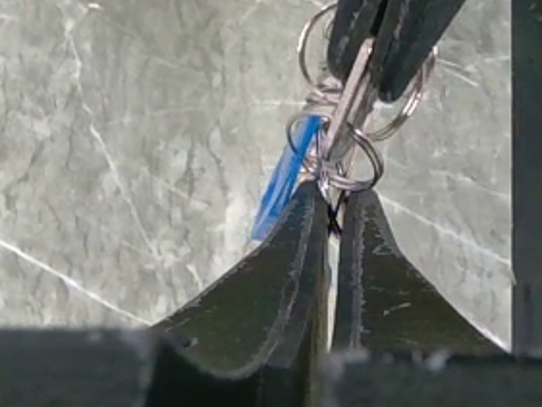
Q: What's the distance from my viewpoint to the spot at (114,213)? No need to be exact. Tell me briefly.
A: The camera is separated from the spot at (114,213) by 47 cm.
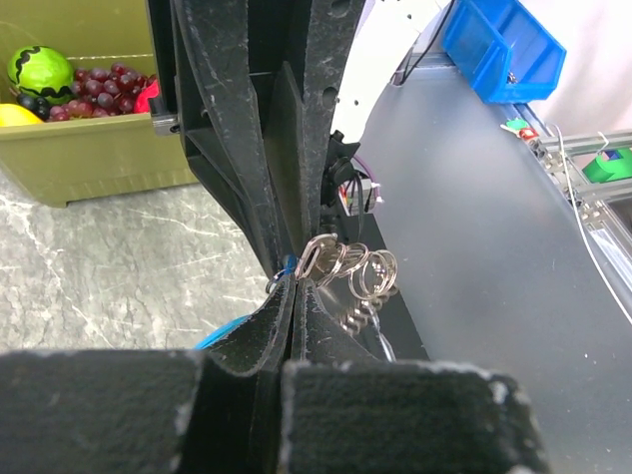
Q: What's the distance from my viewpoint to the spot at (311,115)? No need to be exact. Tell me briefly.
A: The camera is separated from the spot at (311,115) by 15 cm.
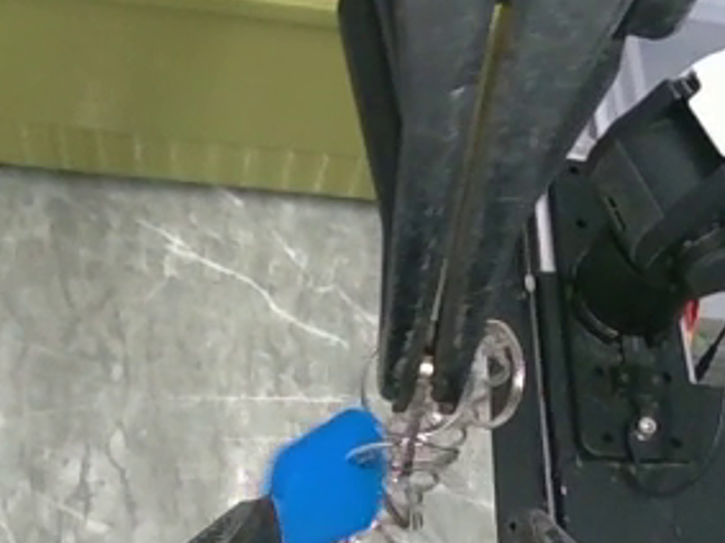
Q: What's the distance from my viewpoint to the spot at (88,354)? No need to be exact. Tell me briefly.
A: The camera is separated from the spot at (88,354) by 51 cm.
